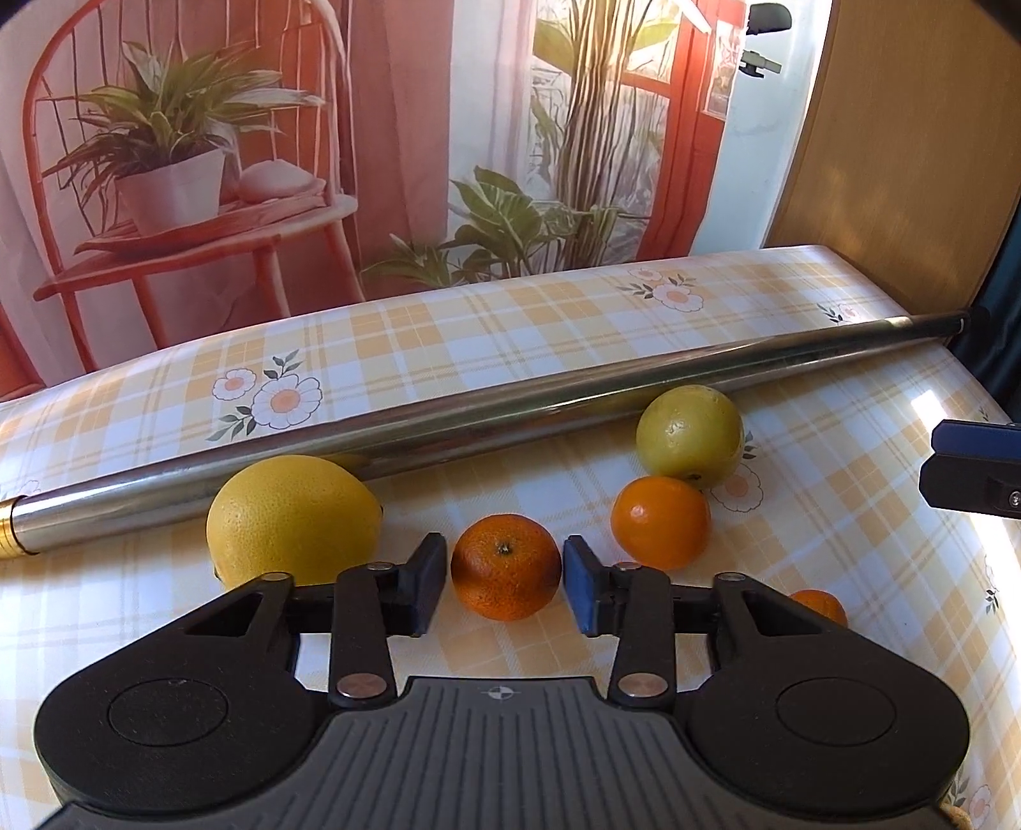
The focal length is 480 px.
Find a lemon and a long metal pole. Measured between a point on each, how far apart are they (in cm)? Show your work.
Lemon: pixel (303, 517), depth ≈ 13.6 cm
Long metal pole: pixel (413, 436), depth ≈ 18.8 cm
Offset across the image ≈ 3.5 cm
Depth offset = 18.8 − 13.6 = 5.2 cm
Straight-line distance = √(offset across the image² + depth offset²) = √(3.5² + 5.2²) = 6.3 cm
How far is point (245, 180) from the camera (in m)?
0.427
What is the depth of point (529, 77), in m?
0.433
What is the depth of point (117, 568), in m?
0.155
